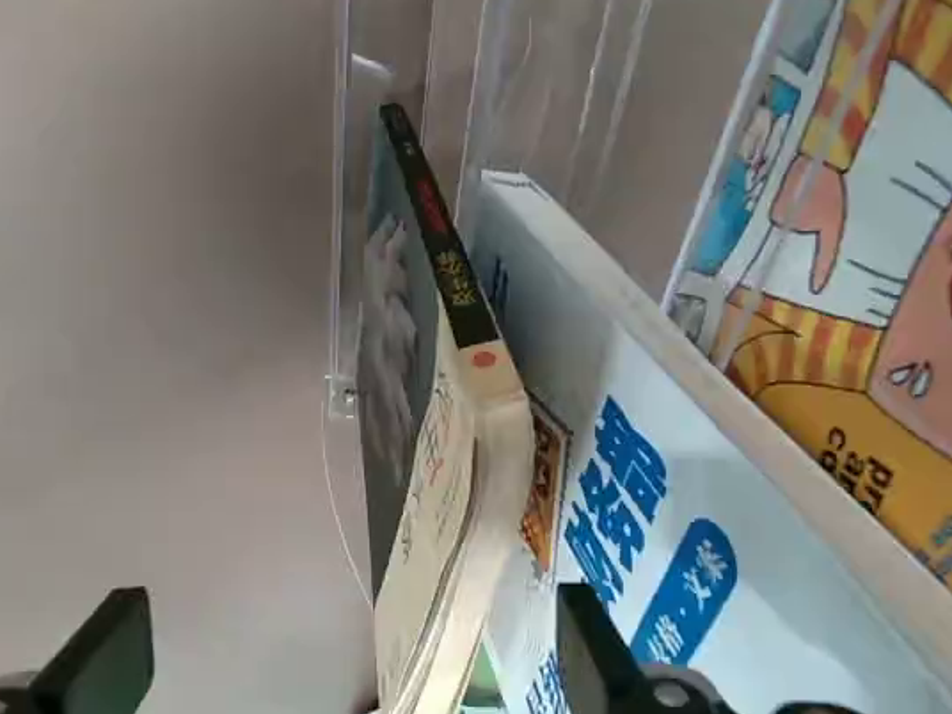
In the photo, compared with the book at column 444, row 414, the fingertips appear lower.
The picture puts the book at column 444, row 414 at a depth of 7.5 inches.
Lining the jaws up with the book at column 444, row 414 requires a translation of 0.8 inches right and 1.3 inches up.
